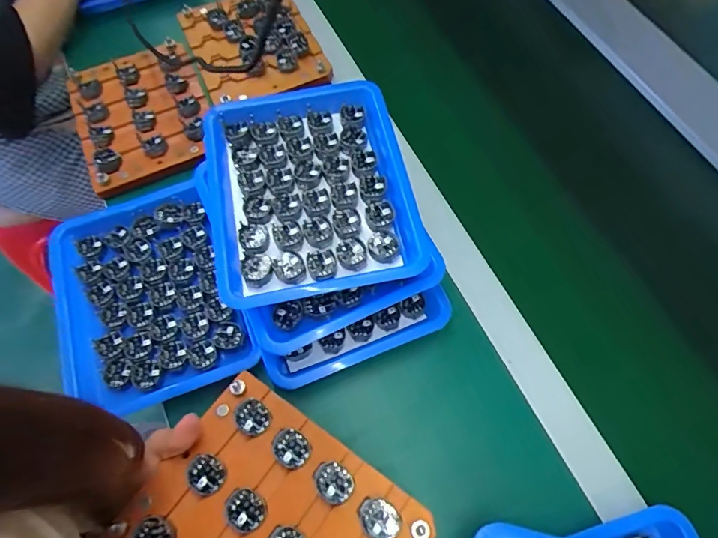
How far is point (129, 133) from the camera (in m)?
0.537
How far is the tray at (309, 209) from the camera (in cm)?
43.2
